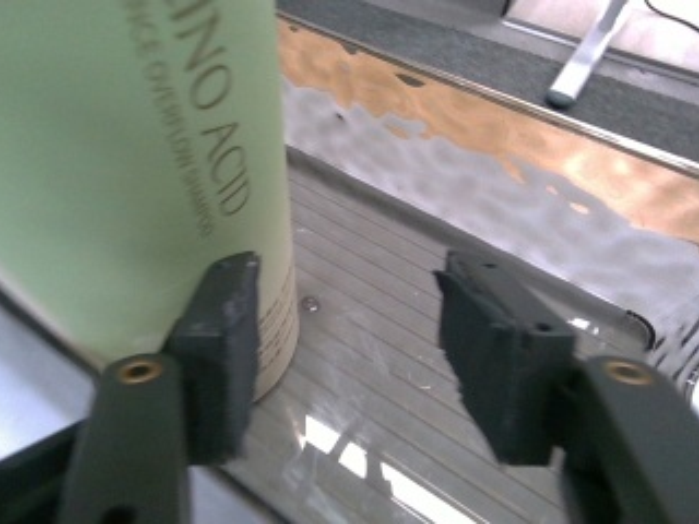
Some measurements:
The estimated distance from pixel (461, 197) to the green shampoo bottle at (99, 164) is 17.6 cm.
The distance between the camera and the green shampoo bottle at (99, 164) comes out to 6.6 cm.
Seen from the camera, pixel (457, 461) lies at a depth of 17.7 cm.
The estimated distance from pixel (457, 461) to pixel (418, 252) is 9.1 cm.
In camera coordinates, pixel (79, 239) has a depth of 7.6 cm.
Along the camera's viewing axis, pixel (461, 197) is 21.8 cm out.
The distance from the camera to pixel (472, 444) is 18.1 cm.
